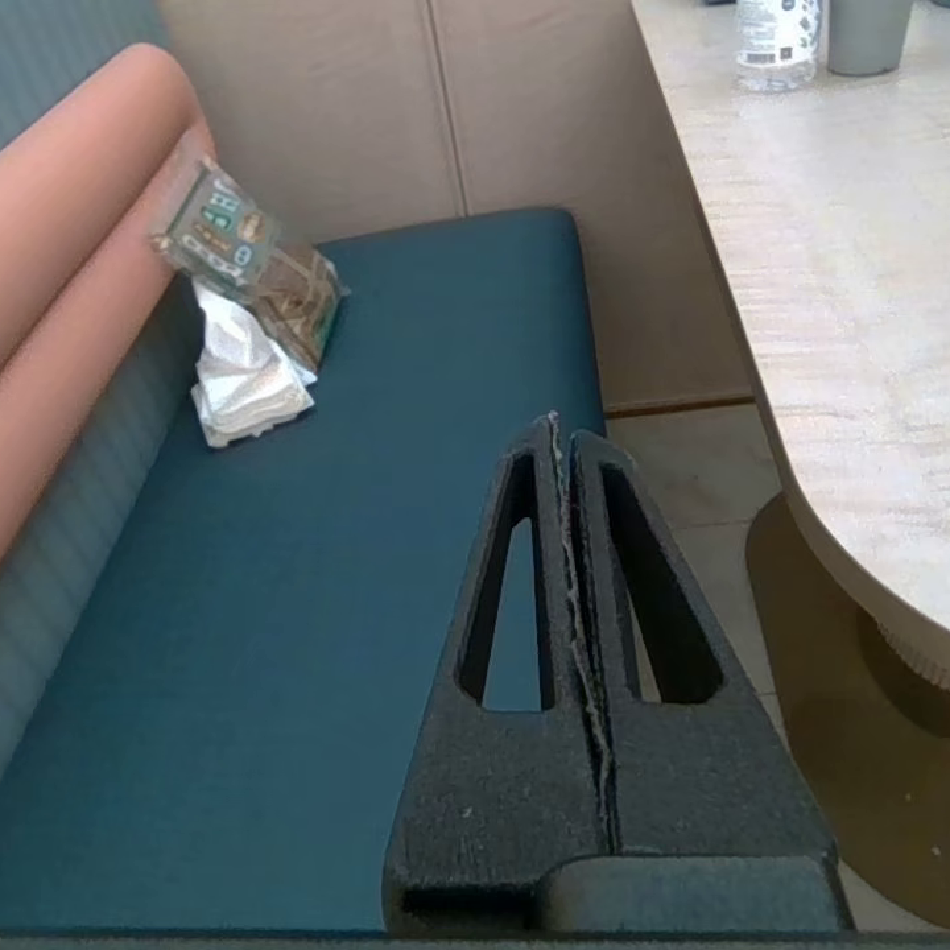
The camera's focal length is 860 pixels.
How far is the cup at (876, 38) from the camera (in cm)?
70.4
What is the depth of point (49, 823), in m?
0.66
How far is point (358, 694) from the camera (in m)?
0.70
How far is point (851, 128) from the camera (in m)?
0.67
